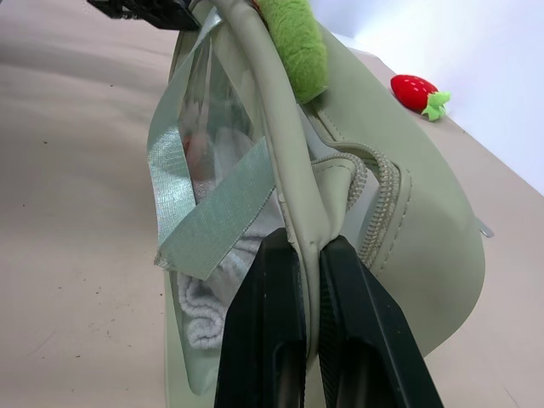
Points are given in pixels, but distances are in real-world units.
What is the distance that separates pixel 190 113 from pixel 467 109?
2.143 ft

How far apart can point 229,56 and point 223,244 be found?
0.270ft

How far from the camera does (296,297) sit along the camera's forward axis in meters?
0.065

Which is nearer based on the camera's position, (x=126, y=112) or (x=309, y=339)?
(x=309, y=339)

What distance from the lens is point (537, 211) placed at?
49.0cm

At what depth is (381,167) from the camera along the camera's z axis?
9.7cm

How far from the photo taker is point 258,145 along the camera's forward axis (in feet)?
0.336

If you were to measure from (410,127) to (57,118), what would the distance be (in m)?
0.305

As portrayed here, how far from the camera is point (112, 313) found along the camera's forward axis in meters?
0.193

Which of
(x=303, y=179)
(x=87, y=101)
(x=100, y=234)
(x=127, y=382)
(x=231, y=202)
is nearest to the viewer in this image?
(x=303, y=179)

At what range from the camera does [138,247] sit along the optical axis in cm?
22.9

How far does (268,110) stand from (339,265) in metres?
0.051

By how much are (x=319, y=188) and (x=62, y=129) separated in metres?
0.282

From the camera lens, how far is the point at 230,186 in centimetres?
11.0

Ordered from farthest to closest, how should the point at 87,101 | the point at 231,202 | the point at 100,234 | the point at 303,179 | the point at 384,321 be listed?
the point at 87,101
the point at 100,234
the point at 231,202
the point at 303,179
the point at 384,321

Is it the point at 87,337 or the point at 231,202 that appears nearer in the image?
the point at 231,202

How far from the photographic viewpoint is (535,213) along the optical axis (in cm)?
48.3

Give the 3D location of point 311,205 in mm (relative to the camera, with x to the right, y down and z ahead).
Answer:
(11, 0, 82)

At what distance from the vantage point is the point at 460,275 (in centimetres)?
10.2

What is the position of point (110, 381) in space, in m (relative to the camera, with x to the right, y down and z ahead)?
(-0.079, 0.089, 0.169)

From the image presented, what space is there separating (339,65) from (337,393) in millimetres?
107

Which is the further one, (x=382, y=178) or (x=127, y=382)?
(x=127, y=382)

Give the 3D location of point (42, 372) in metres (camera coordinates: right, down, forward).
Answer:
(-0.109, 0.082, 0.162)
